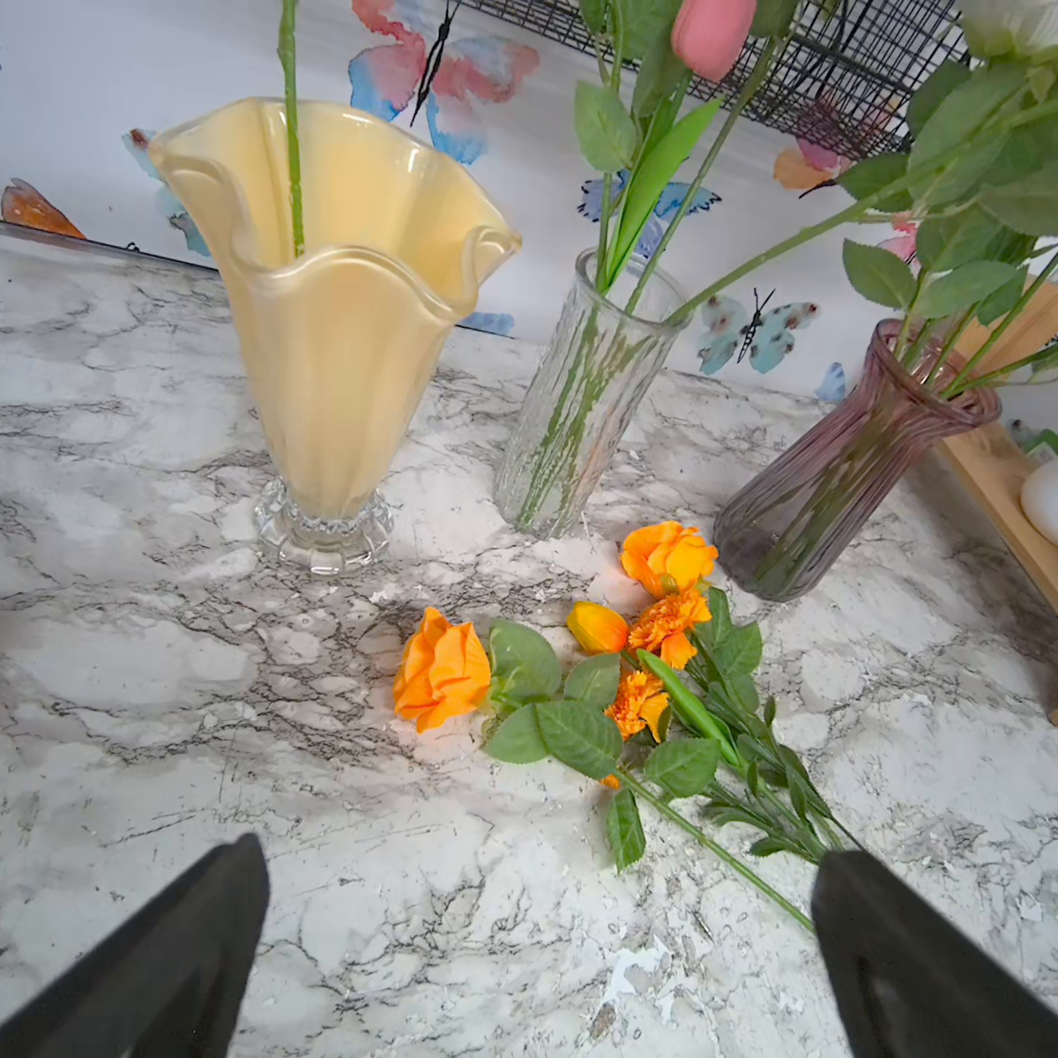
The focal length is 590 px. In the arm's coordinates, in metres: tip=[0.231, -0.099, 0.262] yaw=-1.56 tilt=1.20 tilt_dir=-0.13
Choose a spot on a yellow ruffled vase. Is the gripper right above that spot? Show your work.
Yellow ruffled vase: at (345, 314)
Spot straight below the gripper: (359, 1007)
Gap right in the picture ≈ -0.066 m
Gap up in the picture ≈ 0.195 m
Picture right, in the arm's axes = (cos(yaw), sin(yaw)) = (cos(-1.56), sin(-1.56)) = (0.011, -1.000)
Picture up, in the arm's axes = (-sin(yaw), cos(yaw)) = (1.000, 0.011)
Move = gap right * picture right + gap up * picture up = -0.066 * (0.011, -1.000) + 0.195 * (1.000, 0.011) = (0.194, 0.068) m
Target = tip + move = (0.231, -0.099) + (0.194, 0.068) = (0.425, -0.031) m
Length of the move = sqrt(0.194^2 + 0.068^2) = 0.206 m
Lined up (within 0.02 m)? 0.206 >= 0.02, so no
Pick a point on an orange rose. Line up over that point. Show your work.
Orange rose: at (444, 663)
Spot straight below the gripper: (359, 1007)
Gap right in the picture ≈ 0.015 m
Gap up in the picture ≈ 0.145 m
Picture right, in the arm's axes = (cos(yaw), sin(yaw)) = (cos(-1.56), sin(-1.56)) = (0.011, -1.000)
Picture up, in the arm's axes = (-sin(yaw), cos(yaw)) = (1.000, 0.011)
Move = gap right * picture right + gap up * picture up = 0.015 * (0.011, -1.000) + 0.145 * (1.000, 0.011) = (0.145, -0.013) m
Target = tip + move = (0.231, -0.099) + (0.145, -0.013) = (0.376, -0.112) m
Length of the move = sqrt(0.145^2 + (-0.013)^2) = 0.146 m
Lined up to begin with (within 0.02 m)? 0.146 >= 0.02, so no
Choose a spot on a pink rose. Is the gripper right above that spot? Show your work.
Pink rose: at (709, 53)
Spot straight below the gripper: (359, 1007)
Gap right in the picture ≈ 0.072 m
Gap up in the picture ≈ 0.340 m
Picture right, in the arm's axes = (cos(yaw), sin(yaw)) = (cos(-1.56), sin(-1.56)) = (0.011, -1.000)
Picture up, in the arm's axes = (-sin(yaw), cos(yaw)) = (1.000, 0.011)
Move = gap right * picture right + gap up * picture up = 0.072 * (0.011, -1.000) + 0.340 * (1.000, 0.011) = (0.341, -0.068) m
Target = tip + move = (0.231, -0.099) + (0.341, -0.068) = (0.572, -0.167) m
Length of the move = sqrt(0.341^2 + (-0.068)^2) = 0.348 m
Lined up (within 0.02 m)? 0.348 >= 0.02, so no
